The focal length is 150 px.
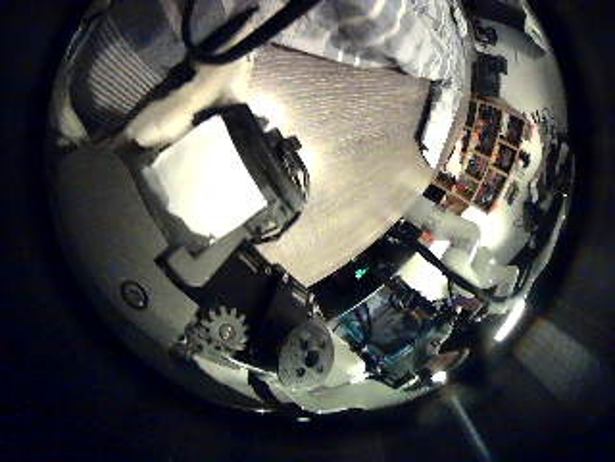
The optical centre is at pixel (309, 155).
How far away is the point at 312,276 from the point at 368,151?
0.633 ft

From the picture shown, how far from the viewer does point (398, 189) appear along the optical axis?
193 mm

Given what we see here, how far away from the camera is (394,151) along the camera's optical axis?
0.468 feet

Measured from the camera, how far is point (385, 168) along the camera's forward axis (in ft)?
0.474

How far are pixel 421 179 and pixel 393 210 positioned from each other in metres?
0.104

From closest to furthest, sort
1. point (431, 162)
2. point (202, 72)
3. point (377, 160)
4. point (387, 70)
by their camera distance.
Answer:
point (202, 72) < point (387, 70) < point (377, 160) < point (431, 162)

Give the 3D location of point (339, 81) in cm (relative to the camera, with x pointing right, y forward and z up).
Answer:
(1.8, 8.1, 4.4)

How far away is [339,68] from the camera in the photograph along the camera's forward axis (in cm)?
7.7

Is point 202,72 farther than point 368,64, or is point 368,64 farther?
point 368,64

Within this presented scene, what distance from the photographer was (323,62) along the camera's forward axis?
0.236 feet

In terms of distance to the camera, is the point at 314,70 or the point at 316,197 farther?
the point at 316,197

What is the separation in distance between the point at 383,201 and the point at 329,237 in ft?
0.291

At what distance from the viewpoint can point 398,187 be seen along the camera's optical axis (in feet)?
0.618

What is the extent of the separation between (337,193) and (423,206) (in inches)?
16.34

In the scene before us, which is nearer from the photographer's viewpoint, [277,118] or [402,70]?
[277,118]

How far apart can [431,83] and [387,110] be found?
117 millimetres

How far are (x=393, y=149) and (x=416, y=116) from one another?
55mm

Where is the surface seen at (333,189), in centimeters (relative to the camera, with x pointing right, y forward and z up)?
(1.9, 11.4, -2.7)

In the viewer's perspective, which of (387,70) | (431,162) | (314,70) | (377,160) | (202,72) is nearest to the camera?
(202,72)

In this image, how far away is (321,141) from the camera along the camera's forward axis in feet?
0.297

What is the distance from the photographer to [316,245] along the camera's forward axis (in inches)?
5.40

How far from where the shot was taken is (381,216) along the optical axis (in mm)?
198

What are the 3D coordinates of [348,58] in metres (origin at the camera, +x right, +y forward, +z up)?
(0.024, 0.077, 0.059)
